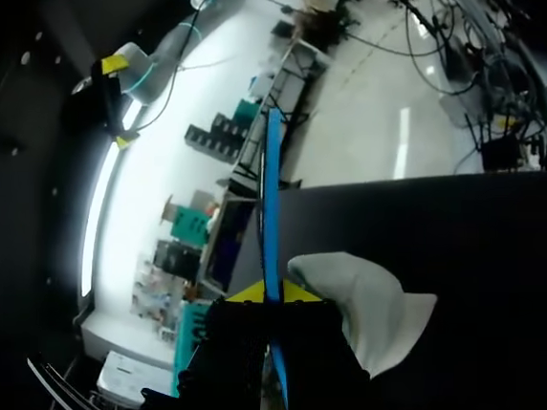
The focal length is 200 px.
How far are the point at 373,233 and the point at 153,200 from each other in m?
2.926

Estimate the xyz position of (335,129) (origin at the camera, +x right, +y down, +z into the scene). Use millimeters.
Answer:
(644, -790, 1942)

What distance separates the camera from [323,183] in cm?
183.0

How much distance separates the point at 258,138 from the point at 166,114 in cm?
147.5

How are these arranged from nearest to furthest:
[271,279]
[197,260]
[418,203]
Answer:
[271,279] < [418,203] < [197,260]

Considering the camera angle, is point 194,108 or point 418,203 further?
point 194,108

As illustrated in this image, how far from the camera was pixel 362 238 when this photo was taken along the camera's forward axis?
0.223 meters

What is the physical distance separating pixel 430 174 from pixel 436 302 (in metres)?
0.984

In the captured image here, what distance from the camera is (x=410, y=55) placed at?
100.0 cm

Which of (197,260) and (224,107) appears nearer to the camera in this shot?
(197,260)

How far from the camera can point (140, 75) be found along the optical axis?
0.312 m

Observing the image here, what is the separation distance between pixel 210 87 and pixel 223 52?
760 millimetres

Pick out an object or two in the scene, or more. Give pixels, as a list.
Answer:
- insole (272, 209)

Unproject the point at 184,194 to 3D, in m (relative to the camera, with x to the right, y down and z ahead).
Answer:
(-1.247, -0.145, 2.626)

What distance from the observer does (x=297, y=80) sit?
124.28 inches

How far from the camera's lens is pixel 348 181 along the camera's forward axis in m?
1.492

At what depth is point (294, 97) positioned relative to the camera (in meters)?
3.152

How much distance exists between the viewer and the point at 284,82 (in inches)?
121.13
